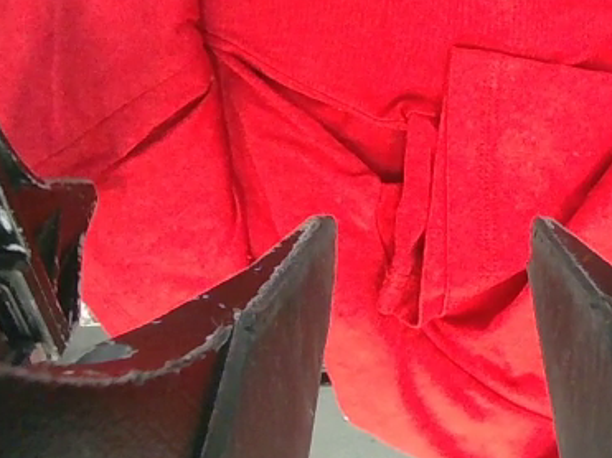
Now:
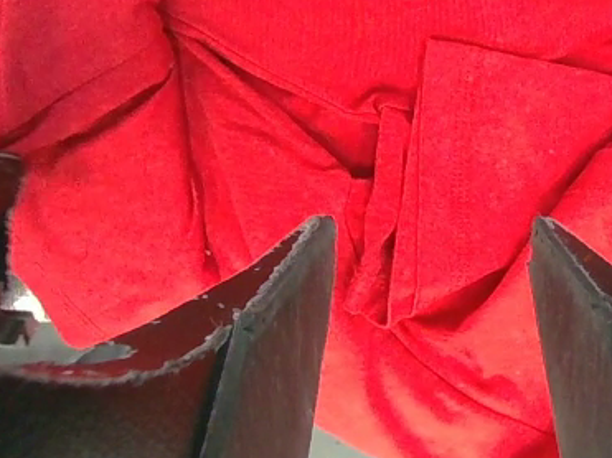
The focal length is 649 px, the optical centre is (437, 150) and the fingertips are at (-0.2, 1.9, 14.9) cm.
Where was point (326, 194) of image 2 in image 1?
[357, 199]
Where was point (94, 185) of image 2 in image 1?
[142, 196]
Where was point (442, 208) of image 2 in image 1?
[470, 211]
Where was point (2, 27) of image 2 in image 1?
[54, 50]
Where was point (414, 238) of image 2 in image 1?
[443, 240]
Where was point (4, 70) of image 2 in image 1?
[56, 91]
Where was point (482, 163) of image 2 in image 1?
[507, 167]
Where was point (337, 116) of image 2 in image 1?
[366, 123]
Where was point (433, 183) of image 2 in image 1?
[460, 187]
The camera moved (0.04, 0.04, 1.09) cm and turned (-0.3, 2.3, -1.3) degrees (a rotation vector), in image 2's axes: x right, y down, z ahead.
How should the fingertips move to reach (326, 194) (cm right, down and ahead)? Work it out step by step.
In image 1: (357, 199)
Lens distortion: small
With the camera's turn undone = (357, 199) rotated by (0.3, -2.3, 1.3) degrees = (329, 194)
Parallax in x = 329 - 326 = 3 px, too small to triangulate
Estimated depth: about 30.3 cm
Right of the camera = (x - centre x) * depth / focal length = (326 - 437) * 30.3 / 649 = -5.2 cm
Down from the camera = (y - centre y) * depth / focal length = (194 - 150) * 30.3 / 649 = 2.1 cm
From the fingertips = (right, down, depth) - fingertips = (-5.2, 2.1, 30.3) - (-0.2, 1.9, 14.9) = (-5.0, 0.2, 15.4) cm
Would closing now pinch that exact spot? no
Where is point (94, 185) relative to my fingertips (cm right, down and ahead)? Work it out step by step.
In image 1: (142, 196)
Lens distortion: small, but the parallax is too slight for a reliable depth
Estimated depth: about 28.8 cm
Right of the camera: about -15.4 cm
Down from the camera: about 1.6 cm
From the fingertips = (right, down, depth) - fingertips = (-15.4, 1.6, 28.8) - (-0.2, 1.9, 14.9) = (-15.2, -0.3, 13.9) cm
Would closing now pinch that exact spot? no
